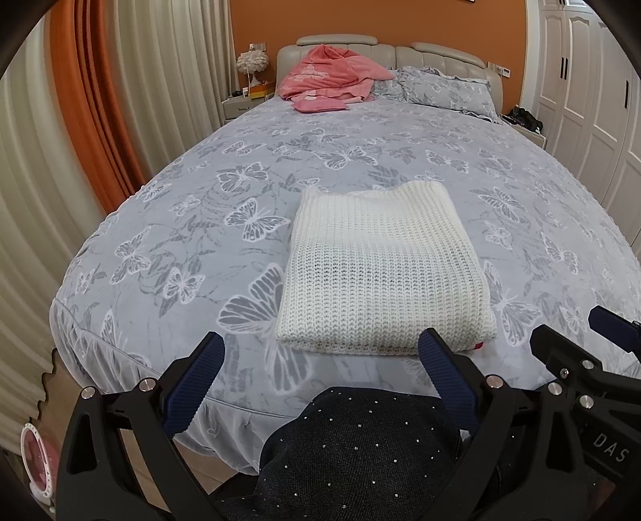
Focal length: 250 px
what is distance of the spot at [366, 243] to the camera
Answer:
25.7 centimetres
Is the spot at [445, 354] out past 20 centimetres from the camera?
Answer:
no
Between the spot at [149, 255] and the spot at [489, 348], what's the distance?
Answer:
52.2 centimetres
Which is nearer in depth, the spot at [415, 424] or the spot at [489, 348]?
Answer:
the spot at [415, 424]
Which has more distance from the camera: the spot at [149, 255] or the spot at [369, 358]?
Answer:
the spot at [149, 255]
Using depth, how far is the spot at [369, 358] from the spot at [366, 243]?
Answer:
12.0 centimetres
